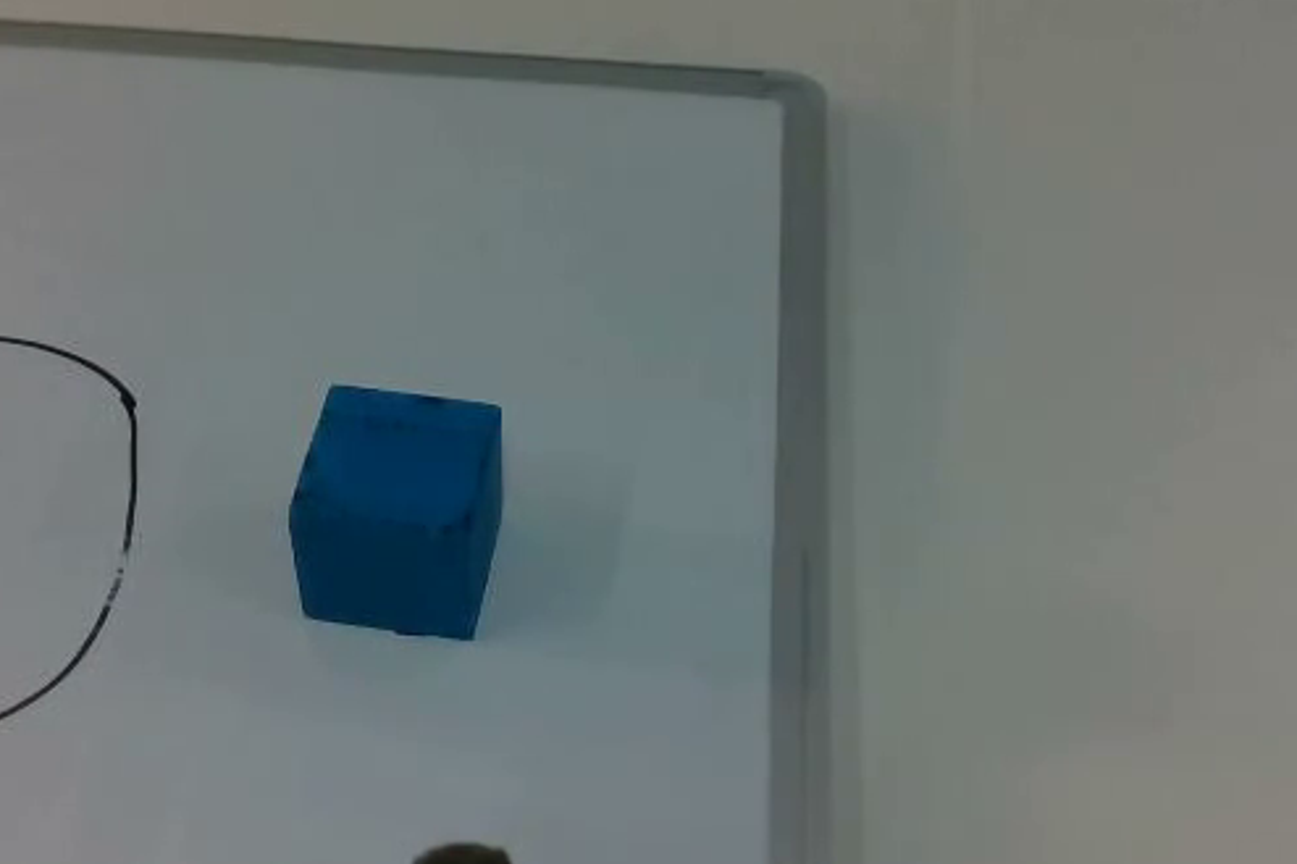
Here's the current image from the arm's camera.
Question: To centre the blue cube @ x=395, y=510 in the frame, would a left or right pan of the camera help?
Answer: Left.

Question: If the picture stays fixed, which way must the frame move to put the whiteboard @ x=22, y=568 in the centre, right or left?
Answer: Left.

